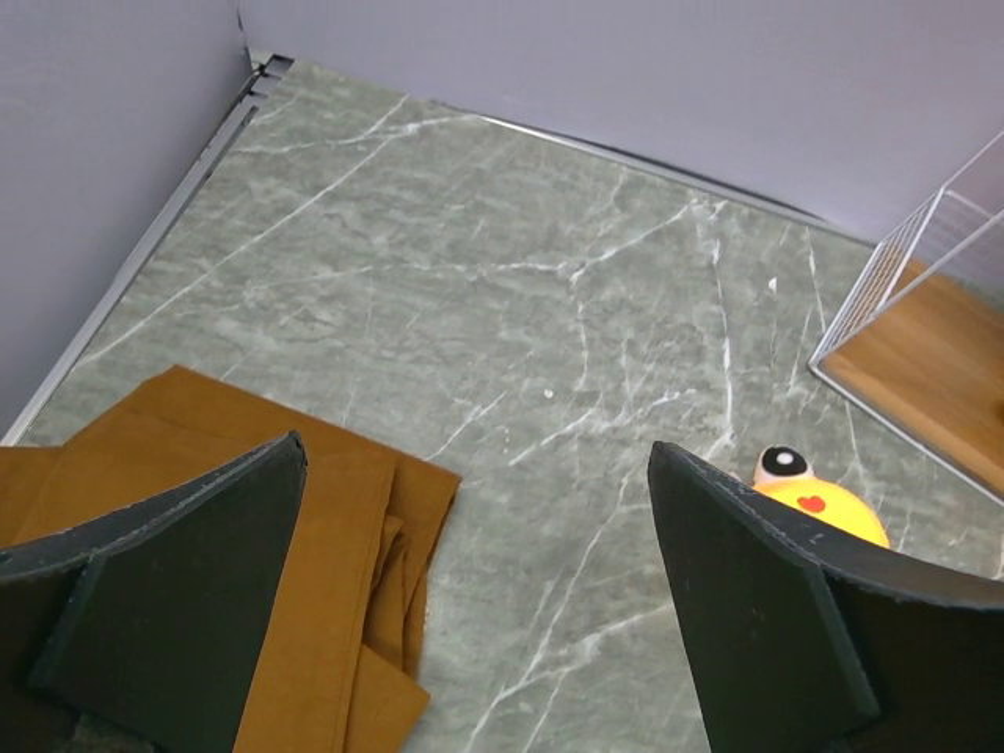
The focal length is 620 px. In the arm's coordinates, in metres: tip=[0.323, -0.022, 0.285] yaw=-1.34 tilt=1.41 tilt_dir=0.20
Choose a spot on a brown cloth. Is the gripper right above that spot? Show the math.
Brown cloth: pixel (333, 689)
Where the gripper would land: (408, 616)
Offset right in the image ≈ -0.036 m
Offset up in the image ≈ -0.042 m
Image right, in the arm's axes = (cos(yaw), sin(yaw)) = (cos(-1.34), sin(-1.34)) = (0.229, -0.973)
Image up, in the arm's axes = (-sin(yaw), cos(yaw)) = (0.973, 0.229)
Move = offset right × image right + offset up × image up = -0.036 × (0.229, -0.973) + (-0.042) × (0.973, 0.229) = (-0.049, 0.025) m
Goal = tip + move = (0.323, -0.022) + (-0.049, 0.025) = (0.274, 0.003) m
Distance to move = √((-0.049)² + 0.025²) = 0.055 m
Lined up (within 0.02 m)? 0.055 ≥ 0.02, so no
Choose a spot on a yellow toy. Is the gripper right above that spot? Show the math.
Yellow toy: pixel (782, 477)
Where the gripper would land: (408, 616)
Offset right in the image ≈ 0.233 m
Offset up in the image ≈ 0.089 m
Image right, in the arm's axes = (cos(yaw), sin(yaw)) = (cos(-1.34), sin(-1.34)) = (0.229, -0.973)
Image up, in the arm's axes = (-sin(yaw), cos(yaw)) = (0.973, 0.229)
Move = offset right × image right + offset up × image up = 0.233 × (0.229, -0.973) + 0.089 × (0.973, 0.229) = (0.140, -0.206) m
Goal = tip + move = (0.323, -0.022) + (0.140, -0.206) = (0.463, -0.228) m
Distance to move = √(0.140² + (-0.206)²) = 0.249 m
Lined up (within 0.02 m)? 0.249 ≥ 0.02, so no
